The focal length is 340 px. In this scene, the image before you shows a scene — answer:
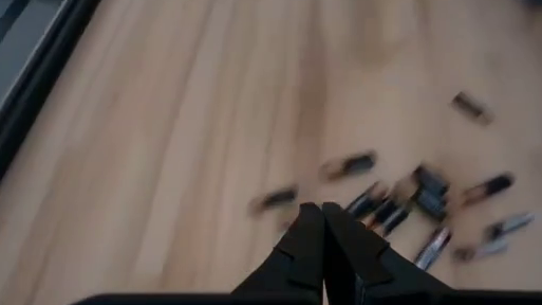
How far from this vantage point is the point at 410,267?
6.4cm

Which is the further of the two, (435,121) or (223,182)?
(435,121)

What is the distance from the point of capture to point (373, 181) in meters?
0.31

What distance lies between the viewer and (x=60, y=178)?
0.993ft

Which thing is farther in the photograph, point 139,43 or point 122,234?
point 139,43

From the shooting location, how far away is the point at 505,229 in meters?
0.28

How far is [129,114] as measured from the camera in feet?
1.11

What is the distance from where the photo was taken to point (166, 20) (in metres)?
0.40

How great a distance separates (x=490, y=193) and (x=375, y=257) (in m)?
0.29

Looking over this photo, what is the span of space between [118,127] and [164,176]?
7.1 centimetres

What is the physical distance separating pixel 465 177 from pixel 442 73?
128 millimetres

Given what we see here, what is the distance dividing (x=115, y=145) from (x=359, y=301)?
30.6 cm

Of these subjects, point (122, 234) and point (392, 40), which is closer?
point (122, 234)

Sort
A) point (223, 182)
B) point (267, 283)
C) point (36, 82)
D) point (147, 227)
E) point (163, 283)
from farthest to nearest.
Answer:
point (36, 82)
point (223, 182)
point (147, 227)
point (163, 283)
point (267, 283)

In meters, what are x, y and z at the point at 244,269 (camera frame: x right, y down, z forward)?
(-0.021, 0.092, 0.269)

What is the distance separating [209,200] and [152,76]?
153 mm

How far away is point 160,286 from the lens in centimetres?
26.1

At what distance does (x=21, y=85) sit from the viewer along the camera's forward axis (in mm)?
327

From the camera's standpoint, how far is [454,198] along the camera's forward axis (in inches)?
11.57

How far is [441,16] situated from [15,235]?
501mm

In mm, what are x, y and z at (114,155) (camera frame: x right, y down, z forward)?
(-142, 3, 315)

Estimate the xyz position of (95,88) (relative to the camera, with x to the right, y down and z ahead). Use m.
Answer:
(-0.177, -0.064, 0.352)

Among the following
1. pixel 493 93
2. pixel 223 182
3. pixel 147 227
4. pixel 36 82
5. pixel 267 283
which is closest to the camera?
pixel 267 283
